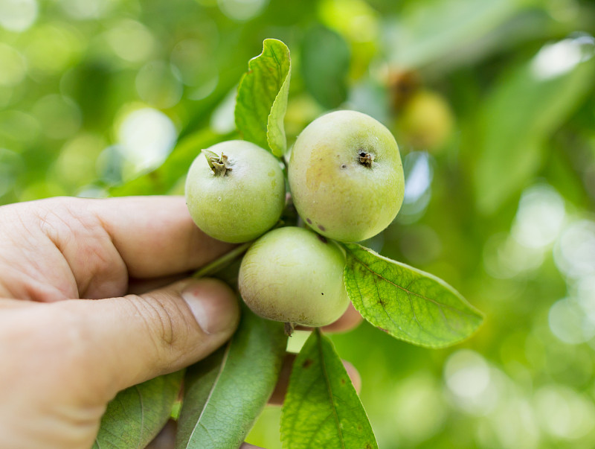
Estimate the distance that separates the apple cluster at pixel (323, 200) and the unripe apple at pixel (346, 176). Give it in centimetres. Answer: Roughly 0.9 centimetres.
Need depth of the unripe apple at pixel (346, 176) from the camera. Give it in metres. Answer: Estimated at 0.162 metres.
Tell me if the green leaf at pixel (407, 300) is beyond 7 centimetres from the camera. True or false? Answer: true
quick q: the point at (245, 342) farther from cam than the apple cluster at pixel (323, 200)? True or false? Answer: true
